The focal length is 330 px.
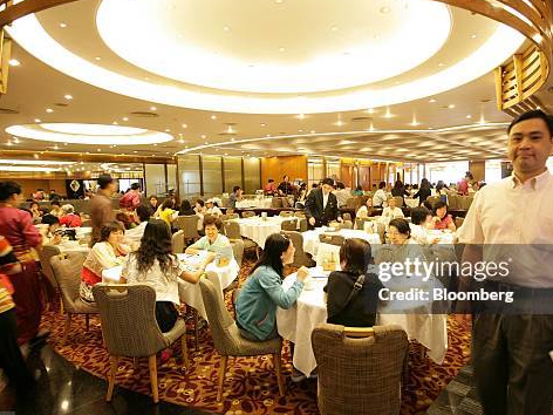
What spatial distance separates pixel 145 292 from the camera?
2.56 meters

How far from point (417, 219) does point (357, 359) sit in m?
3.48

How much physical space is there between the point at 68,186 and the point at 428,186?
24669 mm

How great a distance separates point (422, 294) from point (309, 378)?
1214mm

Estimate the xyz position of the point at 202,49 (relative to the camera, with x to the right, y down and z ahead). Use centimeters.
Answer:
(-130, -280, 584)

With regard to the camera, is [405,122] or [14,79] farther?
[405,122]

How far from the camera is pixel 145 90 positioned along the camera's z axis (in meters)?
7.12

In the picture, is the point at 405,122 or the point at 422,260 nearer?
the point at 422,260

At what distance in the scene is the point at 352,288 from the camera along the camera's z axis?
6.99 ft

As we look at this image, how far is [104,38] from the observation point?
4939mm

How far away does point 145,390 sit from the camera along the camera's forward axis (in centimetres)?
294

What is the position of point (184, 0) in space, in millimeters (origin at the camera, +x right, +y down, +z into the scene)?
(-1165, -2655, 4220)

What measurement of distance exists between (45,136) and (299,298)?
1409 centimetres

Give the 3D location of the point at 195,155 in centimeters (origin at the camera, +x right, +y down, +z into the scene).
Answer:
(-496, -324, 2053)

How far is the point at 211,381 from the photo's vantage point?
3.01 metres

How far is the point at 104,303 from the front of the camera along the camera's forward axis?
8.48 feet

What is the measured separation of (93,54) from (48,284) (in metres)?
3.50

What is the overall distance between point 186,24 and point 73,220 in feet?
15.7

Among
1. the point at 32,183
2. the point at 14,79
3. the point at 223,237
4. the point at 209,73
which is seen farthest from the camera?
the point at 32,183

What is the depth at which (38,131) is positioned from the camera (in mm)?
12376

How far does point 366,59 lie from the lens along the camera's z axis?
6.15 m

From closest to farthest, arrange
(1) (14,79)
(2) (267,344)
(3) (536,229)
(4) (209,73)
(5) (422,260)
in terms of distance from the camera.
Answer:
1. (3) (536,229)
2. (2) (267,344)
3. (5) (422,260)
4. (1) (14,79)
5. (4) (209,73)

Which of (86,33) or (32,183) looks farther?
(32,183)
